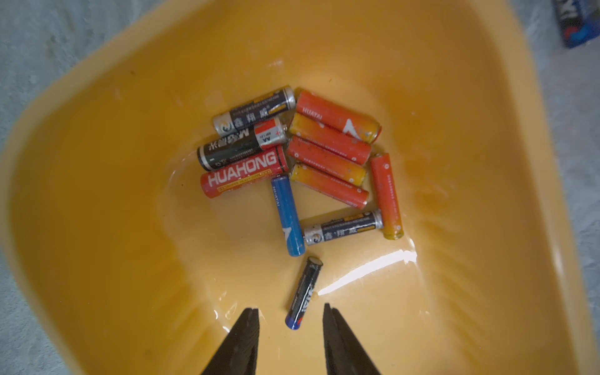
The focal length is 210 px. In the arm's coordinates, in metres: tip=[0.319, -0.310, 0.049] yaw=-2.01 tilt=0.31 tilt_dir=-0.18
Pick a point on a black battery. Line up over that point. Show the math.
Black battery: pixel (311, 271)
Going straight down, the gripper lands at: (297, 274)
Offset right in the image ≈ 0.008 m
Offset up in the image ≈ 0.004 m
Image right, in the arm's axes = (cos(yaw), sin(yaw)) = (cos(-2.01), sin(-2.01)) = (-0.425, -0.905)
Image up, in the arm's axes = (-sin(yaw), cos(yaw)) = (0.905, -0.425)
Move = offset right × image right + offset up × image up = 0.008 × (-0.425, -0.905) + 0.004 × (0.905, -0.425) = (0.000, -0.009) m
Goal = tip + move = (0.319, -0.310) + (0.000, -0.009) = (0.319, -0.319) m
Length of the move = √(0.000² + (-0.009)²) = 0.009 m
Lined up to begin with (within 0.02 m)? 0.009 < 0.02, so yes
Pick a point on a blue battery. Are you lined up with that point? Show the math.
Blue battery: pixel (280, 182)
Going straight down, the gripper lands at: (297, 274)
Offset right in the image ≈ -0.009 m
Offset up in the image ≈ 0.052 m
Image right, in the arm's axes = (cos(yaw), sin(yaw)) = (cos(-2.01), sin(-2.01)) = (-0.425, -0.905)
Image up, in the arm's axes = (-sin(yaw), cos(yaw)) = (0.905, -0.425)
Move = offset right × image right + offset up × image up = -0.009 × (-0.425, -0.905) + 0.052 × (0.905, -0.425) = (0.051, -0.014) m
Goal = tip + move = (0.319, -0.310) + (0.051, -0.014) = (0.370, -0.324) m
Length of the move = √(0.051² + (-0.014)²) = 0.053 m
Lined up (within 0.02 m)? 0.053 ≥ 0.02, so no
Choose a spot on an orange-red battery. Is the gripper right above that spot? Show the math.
Orange-red battery: pixel (380, 160)
Going straight down, the gripper lands at: (297, 274)
Offset right in the image ≈ 0.042 m
Offset up in the image ≈ 0.063 m
Image right, in the arm's axes = (cos(yaw), sin(yaw)) = (cos(-2.01), sin(-2.01)) = (-0.425, -0.905)
Image up, in the arm's axes = (-sin(yaw), cos(yaw)) = (0.905, -0.425)
Move = offset right × image right + offset up × image up = 0.042 × (-0.425, -0.905) + 0.063 × (0.905, -0.425) = (0.039, -0.065) m
Goal = tip + move = (0.319, -0.310) + (0.039, -0.065) = (0.358, -0.375) m
Length of the move = √(0.039² + (-0.065)²) = 0.076 m
Lined up (within 0.02 m)? 0.076 ≥ 0.02, so no
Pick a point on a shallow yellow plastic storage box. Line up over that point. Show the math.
Shallow yellow plastic storage box: pixel (142, 263)
Going straight down, the gripper lands at: (297, 274)
Offset right in the image ≈ -0.080 m
Offset up in the image ≈ 0.014 m
Image right, in the arm's axes = (cos(yaw), sin(yaw)) = (cos(-2.01), sin(-2.01)) = (-0.425, -0.905)
Image up, in the arm's axes = (-sin(yaw), cos(yaw)) = (0.905, -0.425)
Move = offset right × image right + offset up × image up = -0.080 × (-0.425, -0.905) + 0.014 × (0.905, -0.425) = (0.047, 0.066) m
Goal = tip + move = (0.319, -0.310) + (0.047, 0.066) = (0.366, -0.244) m
Length of the move = √(0.047² + 0.066²) = 0.081 m
Lined up to begin with (within 0.02 m)? 0.081 ≥ 0.02, so no
